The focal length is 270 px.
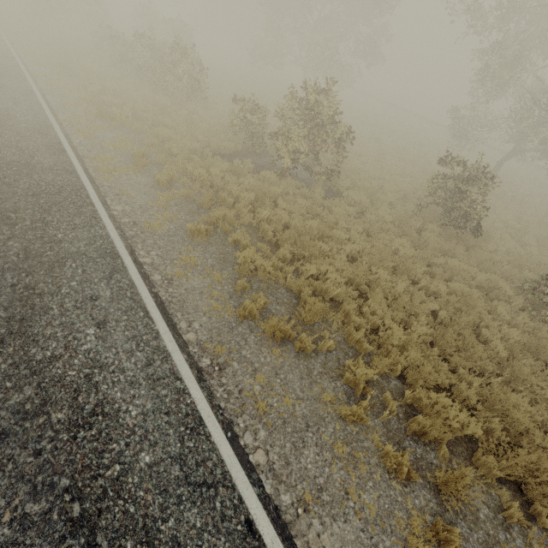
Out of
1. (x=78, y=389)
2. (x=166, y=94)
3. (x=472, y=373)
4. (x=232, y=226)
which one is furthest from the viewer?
(x=166, y=94)

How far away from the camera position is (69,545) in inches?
111

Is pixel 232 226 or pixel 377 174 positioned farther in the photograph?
pixel 377 174

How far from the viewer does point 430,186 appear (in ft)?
36.8

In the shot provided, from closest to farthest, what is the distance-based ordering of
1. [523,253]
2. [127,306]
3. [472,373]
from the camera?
[127,306], [472,373], [523,253]

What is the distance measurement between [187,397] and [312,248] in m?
5.28

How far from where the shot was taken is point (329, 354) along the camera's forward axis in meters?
5.70

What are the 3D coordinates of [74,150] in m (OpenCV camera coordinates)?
(-6.69, -4.16, 9.21)

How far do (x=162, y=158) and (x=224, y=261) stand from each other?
5636 millimetres

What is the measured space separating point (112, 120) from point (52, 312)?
10949 millimetres

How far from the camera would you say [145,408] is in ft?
13.0

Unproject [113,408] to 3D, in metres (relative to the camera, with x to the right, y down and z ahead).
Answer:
(-2.26, 1.88, 3.85)

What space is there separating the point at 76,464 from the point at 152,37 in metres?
22.0

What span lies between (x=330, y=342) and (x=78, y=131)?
12.1 meters

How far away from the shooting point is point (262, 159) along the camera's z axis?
1369 cm

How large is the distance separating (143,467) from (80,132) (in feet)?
39.6

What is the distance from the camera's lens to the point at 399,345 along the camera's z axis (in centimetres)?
626

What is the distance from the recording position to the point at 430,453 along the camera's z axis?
468 cm

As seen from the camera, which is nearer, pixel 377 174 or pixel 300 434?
pixel 300 434

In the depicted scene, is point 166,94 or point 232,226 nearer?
point 232,226

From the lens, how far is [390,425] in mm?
4875

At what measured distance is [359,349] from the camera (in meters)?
5.96
